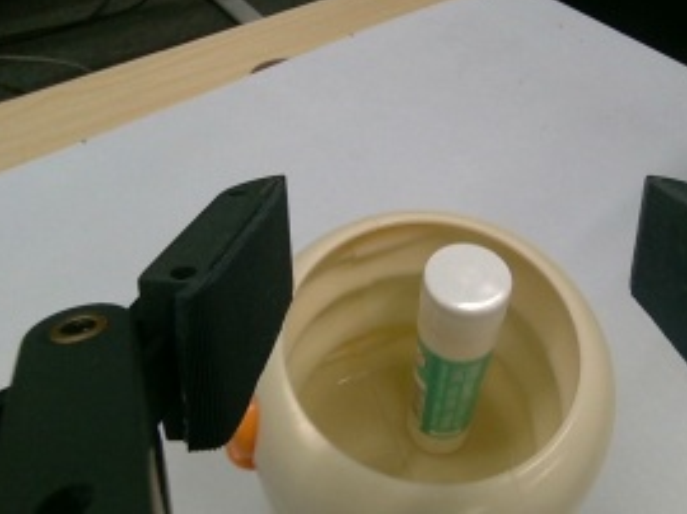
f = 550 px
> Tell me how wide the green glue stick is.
approx. 22 millimeters
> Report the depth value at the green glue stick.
approx. 154 millimeters
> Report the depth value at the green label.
approx. 171 millimeters
